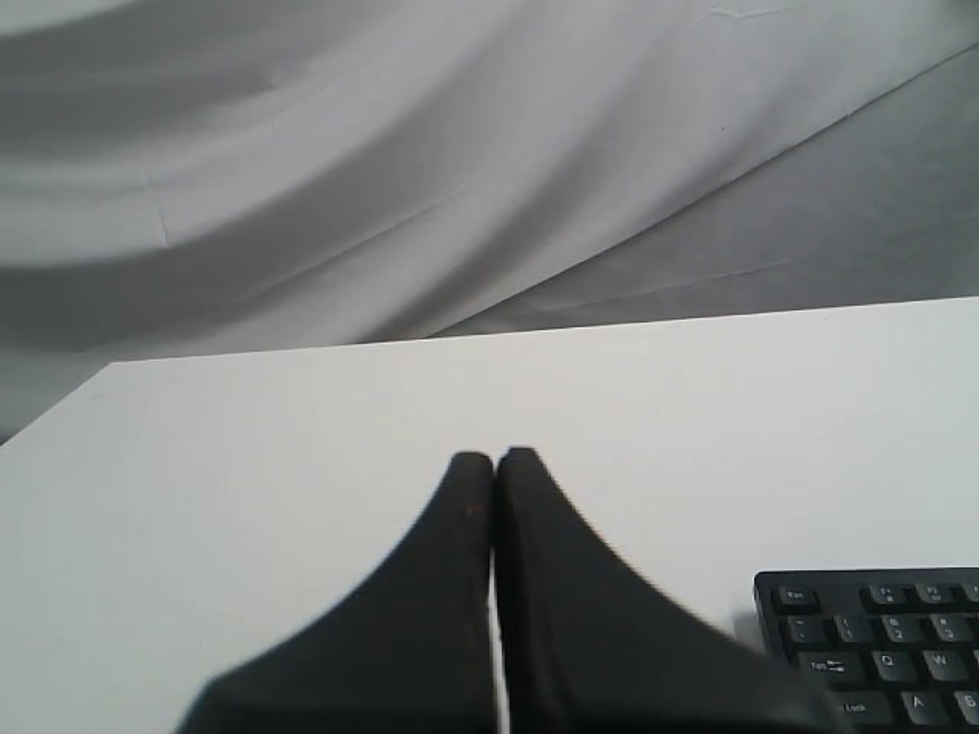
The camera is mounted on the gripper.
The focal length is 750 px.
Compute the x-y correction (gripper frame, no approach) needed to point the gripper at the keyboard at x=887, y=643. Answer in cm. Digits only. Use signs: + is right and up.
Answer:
[15.5, -14.6]
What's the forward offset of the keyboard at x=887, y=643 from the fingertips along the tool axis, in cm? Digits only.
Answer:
13.5
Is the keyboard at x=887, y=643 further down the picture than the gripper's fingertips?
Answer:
yes
